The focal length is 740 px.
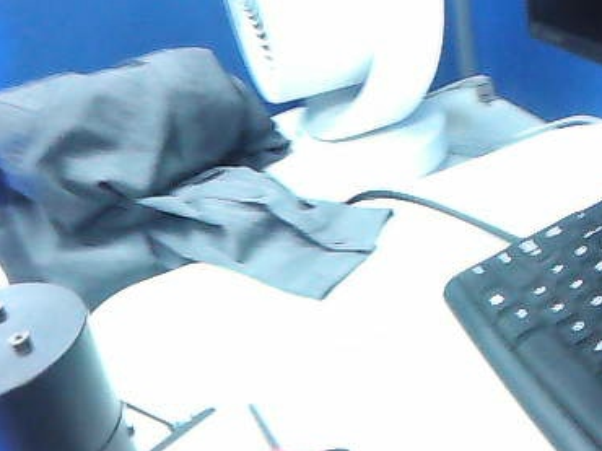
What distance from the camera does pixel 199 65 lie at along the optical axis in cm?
65.6

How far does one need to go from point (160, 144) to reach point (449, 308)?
27.5 centimetres

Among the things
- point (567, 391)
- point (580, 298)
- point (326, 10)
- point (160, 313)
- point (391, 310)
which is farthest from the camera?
point (326, 10)

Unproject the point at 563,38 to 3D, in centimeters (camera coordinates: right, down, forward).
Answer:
(16.0, -11.4, 44.6)

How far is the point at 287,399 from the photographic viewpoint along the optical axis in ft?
1.428

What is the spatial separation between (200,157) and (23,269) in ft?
0.568

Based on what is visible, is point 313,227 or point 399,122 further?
point 399,122

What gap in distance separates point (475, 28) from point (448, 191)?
317mm

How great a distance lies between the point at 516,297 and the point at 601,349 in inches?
2.55

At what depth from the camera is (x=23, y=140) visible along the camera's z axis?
57.7cm

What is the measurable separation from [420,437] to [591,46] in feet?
0.795

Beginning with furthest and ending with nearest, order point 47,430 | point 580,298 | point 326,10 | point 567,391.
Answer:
point 326,10
point 580,298
point 567,391
point 47,430

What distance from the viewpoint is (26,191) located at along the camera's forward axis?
590 mm

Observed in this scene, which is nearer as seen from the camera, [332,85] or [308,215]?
[308,215]

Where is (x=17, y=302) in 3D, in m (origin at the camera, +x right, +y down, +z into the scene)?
(-0.101, 0.027, 0.270)

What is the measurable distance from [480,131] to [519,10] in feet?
0.413

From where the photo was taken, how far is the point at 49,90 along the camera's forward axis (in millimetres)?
594

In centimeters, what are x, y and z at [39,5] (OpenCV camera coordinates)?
(-23.6, -19.9, 69.5)

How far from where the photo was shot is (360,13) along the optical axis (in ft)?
1.999

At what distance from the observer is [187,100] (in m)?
0.629

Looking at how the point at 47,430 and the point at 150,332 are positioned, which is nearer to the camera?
the point at 47,430

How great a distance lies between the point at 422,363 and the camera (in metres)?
0.435

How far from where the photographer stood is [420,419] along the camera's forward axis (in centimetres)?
40.0
